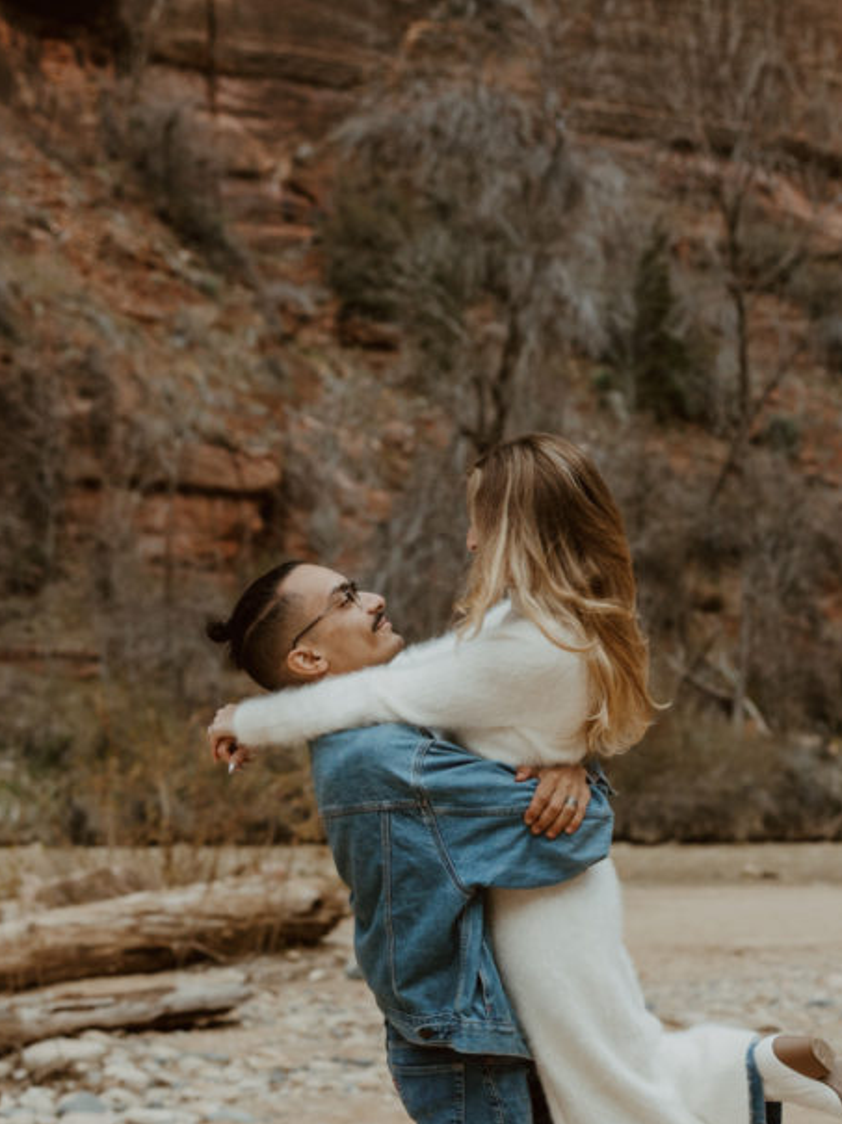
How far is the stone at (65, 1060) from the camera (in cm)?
656.2
